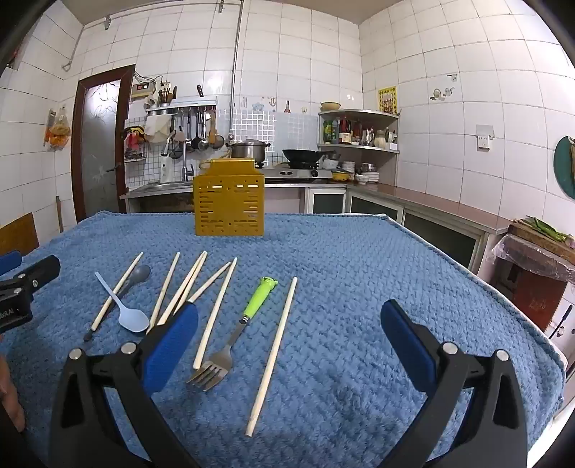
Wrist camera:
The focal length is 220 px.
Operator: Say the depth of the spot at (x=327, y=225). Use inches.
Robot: It's roughly 22.5 inches from the lens.
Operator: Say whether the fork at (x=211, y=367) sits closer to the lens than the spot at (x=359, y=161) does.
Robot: yep
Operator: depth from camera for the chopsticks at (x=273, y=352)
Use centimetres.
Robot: About 18.2 centimetres.
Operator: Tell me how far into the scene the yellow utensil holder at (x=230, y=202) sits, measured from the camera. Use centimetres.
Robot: About 44.6 centimetres.
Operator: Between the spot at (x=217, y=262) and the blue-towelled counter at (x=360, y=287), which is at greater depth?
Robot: The spot at (x=217, y=262) is the farther one.
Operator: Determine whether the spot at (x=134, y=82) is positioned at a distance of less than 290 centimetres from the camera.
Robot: yep
